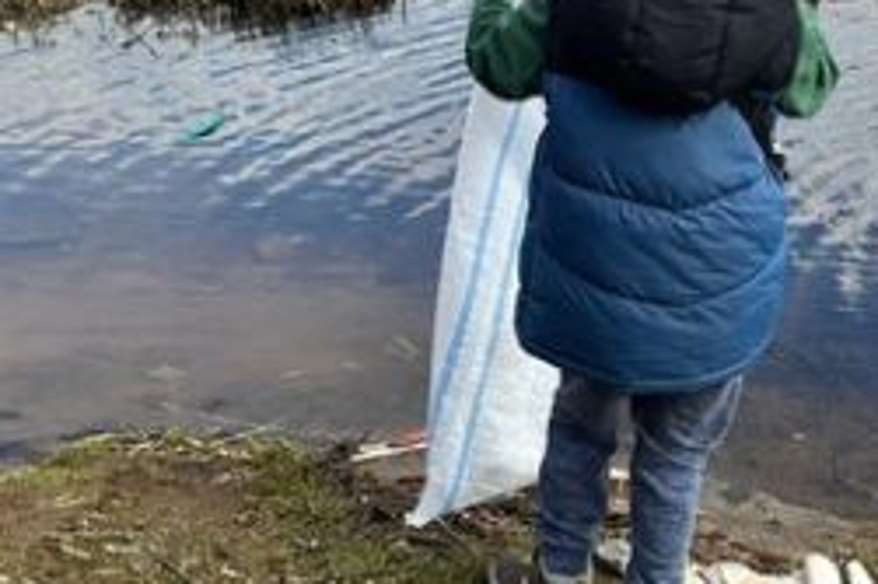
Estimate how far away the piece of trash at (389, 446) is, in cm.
456.4
